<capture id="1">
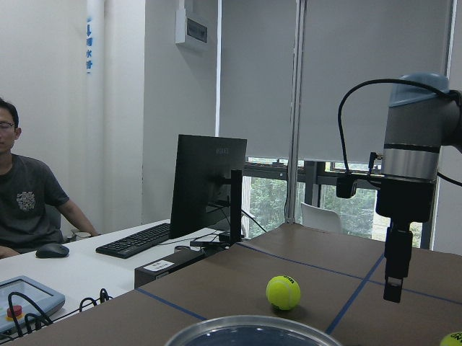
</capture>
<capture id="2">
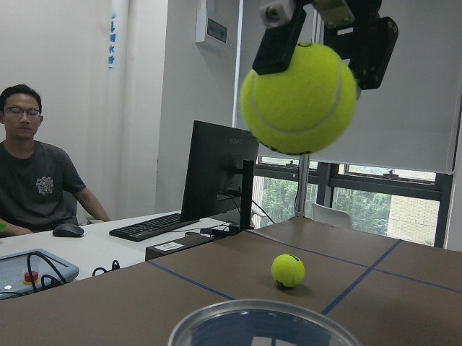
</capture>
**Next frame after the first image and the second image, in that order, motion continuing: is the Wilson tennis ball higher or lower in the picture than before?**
higher

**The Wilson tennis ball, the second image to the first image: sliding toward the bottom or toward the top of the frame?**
toward the bottom

